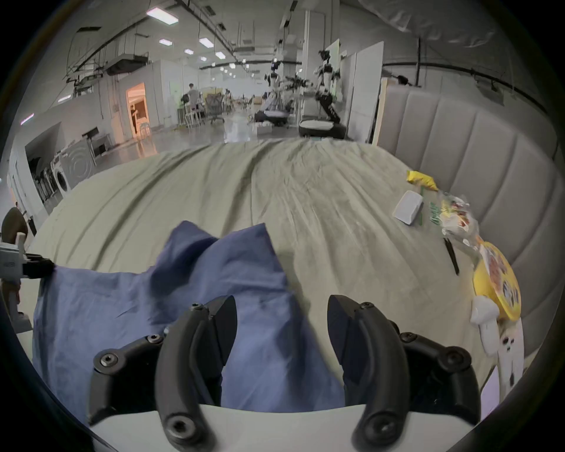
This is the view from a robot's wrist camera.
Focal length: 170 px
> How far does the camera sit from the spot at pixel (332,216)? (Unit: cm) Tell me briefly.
29.1 cm, roughly.
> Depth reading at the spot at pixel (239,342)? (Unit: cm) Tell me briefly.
Somewhere near 13.4 cm.
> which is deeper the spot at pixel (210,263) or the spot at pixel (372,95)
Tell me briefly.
The spot at pixel (372,95) lies farther out.
